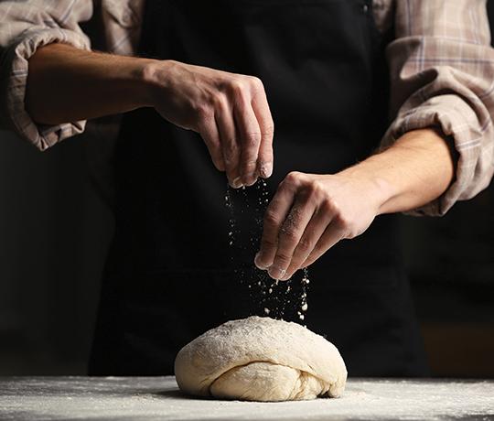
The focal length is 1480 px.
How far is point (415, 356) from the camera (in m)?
1.949
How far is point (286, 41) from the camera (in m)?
1.942
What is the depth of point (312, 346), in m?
1.624
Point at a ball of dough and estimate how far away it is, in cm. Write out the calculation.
Pixel: (261, 363)
Opposite edges: (175, 360), (345, 367)
Size in pixels = √((345 − 175)² + (367 − 360)²) = 170 px
Actual size ≈ 18.5 cm
Depth = focal length × actual size ÷ size in pixels = 1480 × 18.5 ÷ 170 = 161.1 cm
